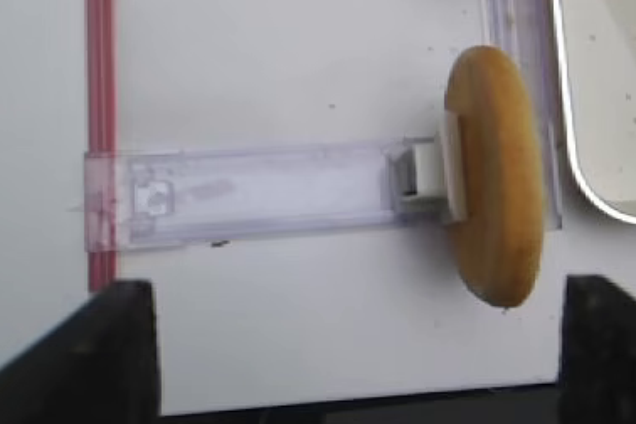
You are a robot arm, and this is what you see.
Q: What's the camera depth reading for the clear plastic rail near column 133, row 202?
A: 32.6 centimeters
